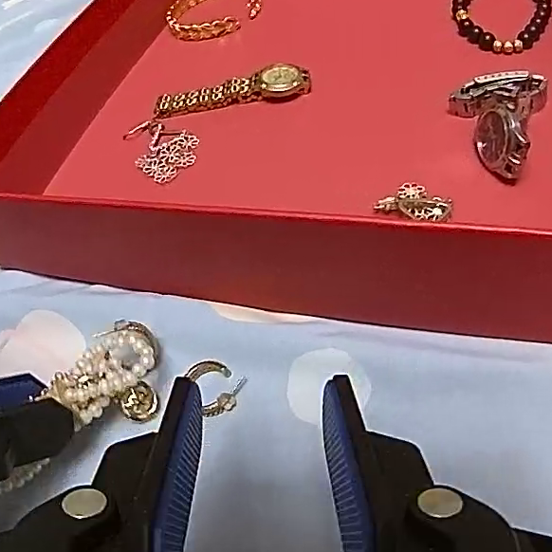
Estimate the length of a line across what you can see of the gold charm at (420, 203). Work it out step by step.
True size: about 2.2 cm
Edges: (388, 196), (451, 210)
Apparent size = sqrt((451 - 388)^2 + (210 - 196)^2) = 65 px
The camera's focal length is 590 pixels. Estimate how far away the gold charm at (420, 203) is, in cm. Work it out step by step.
Depth = focal length * true size / apparent size = 590 * 2.2 / 65 = 20.0 cm
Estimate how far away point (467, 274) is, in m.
0.14
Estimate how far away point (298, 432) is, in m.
0.16
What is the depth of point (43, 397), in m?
0.15
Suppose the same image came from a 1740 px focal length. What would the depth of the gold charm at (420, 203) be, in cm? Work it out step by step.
Depth = focal length * true size / apparent size = 1740 * 2.2 / 65 = 58.9 cm
